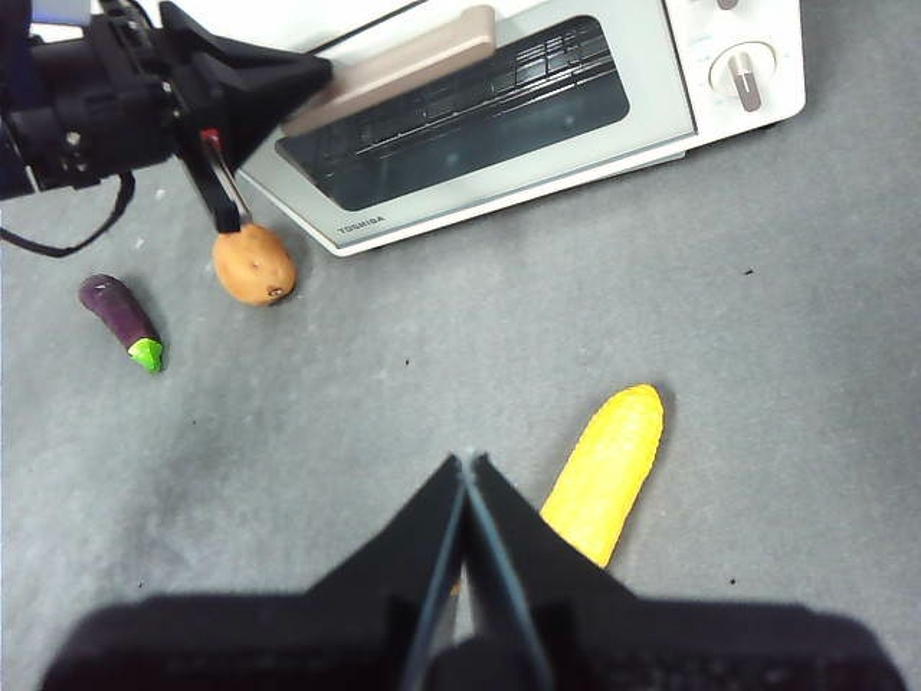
| gripper-frame up/down to the bumpy yellow corn cob at x=586, y=507 | Down 13.4 cm |
| TCP centering move for the handle at x=462, y=42 | Left 0.4 cm, up 9.5 cm |
| the bumpy yellow corn cob at x=586, y=507 side-to-side offset from the jaws | Right 6.2 cm |
| approach-axis distance from the fingertips to the handle at x=462, y=42 | 24.5 cm |
